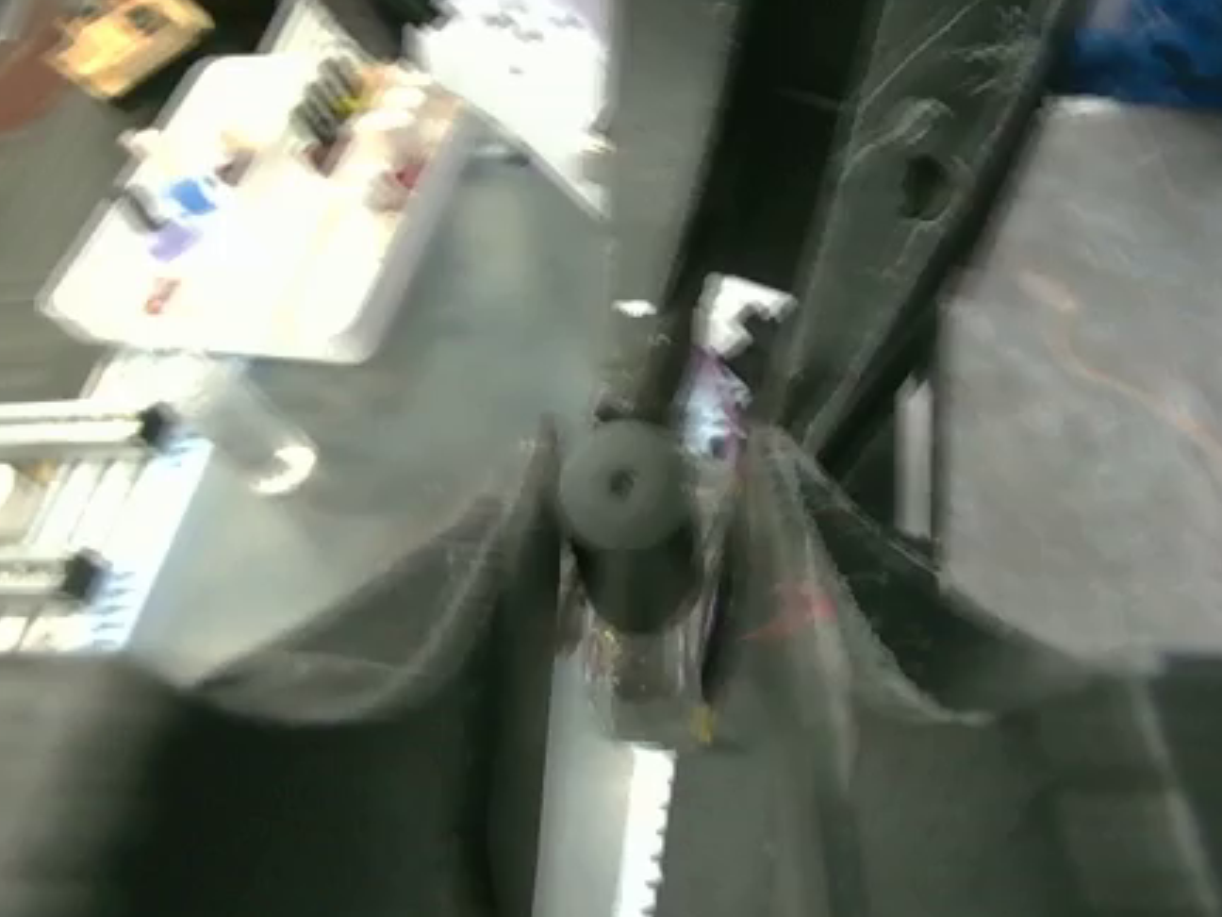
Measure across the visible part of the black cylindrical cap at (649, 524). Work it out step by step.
Physical span: about 1.3 cm
Edges: (570, 533), (694, 519)
Apparent span = sqrt((694 - 570)^2 + (533 - 519)^2) = 125 px
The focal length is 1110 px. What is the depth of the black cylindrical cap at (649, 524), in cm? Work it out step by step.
Depth = focal length * physical span / apparent span = 1110 * 1.3 / 125 = 11.5 cm
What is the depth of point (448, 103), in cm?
81.2
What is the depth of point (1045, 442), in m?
0.57
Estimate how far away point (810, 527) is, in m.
0.11
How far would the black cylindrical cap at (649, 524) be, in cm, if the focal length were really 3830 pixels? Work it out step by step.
Depth = focal length * physical span / apparent span = 3830 * 1.3 / 125 = 39.8 cm
